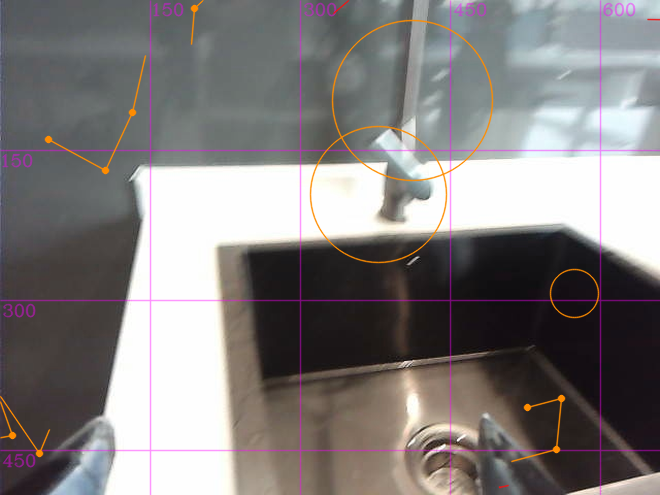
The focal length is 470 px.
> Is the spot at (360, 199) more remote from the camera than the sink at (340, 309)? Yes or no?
yes
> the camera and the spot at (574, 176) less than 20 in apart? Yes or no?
no
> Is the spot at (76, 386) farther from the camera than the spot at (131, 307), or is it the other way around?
the spot at (76, 386)
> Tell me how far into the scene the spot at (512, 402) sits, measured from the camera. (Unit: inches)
approx. 24.4 in
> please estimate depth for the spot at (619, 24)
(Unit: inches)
approx. 28.0 in
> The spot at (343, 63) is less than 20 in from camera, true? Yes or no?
no
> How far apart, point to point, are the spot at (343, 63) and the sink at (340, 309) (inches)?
approx. 12.7 in
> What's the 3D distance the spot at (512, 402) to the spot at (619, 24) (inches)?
approx. 23.1 in
